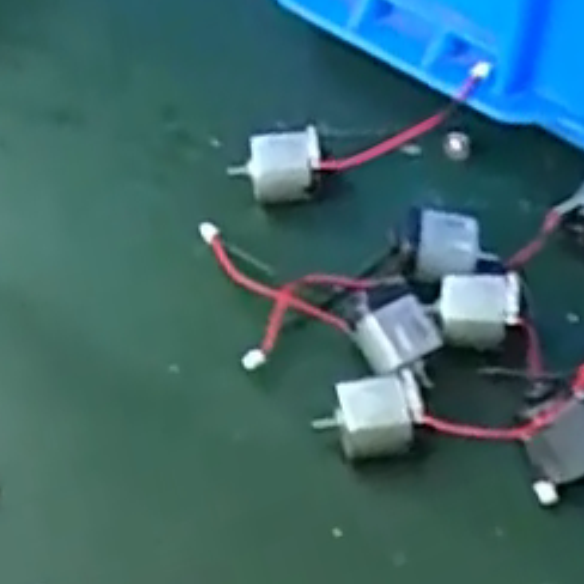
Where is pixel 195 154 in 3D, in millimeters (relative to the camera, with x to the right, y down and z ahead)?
(-30, -42, 404)

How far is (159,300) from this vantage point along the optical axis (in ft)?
1.238

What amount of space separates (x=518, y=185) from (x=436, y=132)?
0.028 m

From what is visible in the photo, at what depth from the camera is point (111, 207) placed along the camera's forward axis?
0.402 metres

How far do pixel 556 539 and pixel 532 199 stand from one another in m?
0.104

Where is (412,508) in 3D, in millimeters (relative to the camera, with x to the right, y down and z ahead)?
(29, 53, 334)

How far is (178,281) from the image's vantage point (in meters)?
0.381

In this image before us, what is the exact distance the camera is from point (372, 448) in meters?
0.338

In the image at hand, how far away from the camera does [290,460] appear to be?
1.133 feet

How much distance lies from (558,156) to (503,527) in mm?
115

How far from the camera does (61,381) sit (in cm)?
36.8

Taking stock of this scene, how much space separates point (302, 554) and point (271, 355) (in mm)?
56

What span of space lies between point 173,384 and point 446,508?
0.262 feet

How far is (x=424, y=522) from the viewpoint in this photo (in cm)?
33.1

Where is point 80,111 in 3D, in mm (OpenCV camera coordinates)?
(-69, -58, 428)

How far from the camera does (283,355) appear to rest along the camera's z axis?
36.2cm

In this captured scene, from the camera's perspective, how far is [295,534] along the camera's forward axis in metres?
0.334

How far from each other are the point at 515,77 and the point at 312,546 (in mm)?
143
